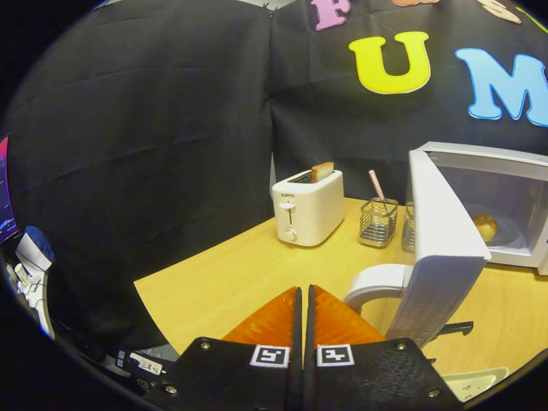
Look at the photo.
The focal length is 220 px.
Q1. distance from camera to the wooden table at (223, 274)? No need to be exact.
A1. 446 millimeters

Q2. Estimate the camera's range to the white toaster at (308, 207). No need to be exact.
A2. 459 millimeters

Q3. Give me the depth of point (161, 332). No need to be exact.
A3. 278 millimeters

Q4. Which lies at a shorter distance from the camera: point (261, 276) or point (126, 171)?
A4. point (261, 276)

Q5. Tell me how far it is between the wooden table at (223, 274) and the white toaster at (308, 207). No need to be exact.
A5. 249 millimeters

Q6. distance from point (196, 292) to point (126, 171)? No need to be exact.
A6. 525 millimeters

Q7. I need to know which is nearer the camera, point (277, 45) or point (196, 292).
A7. point (196, 292)

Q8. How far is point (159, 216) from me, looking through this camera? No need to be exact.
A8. 729 millimeters

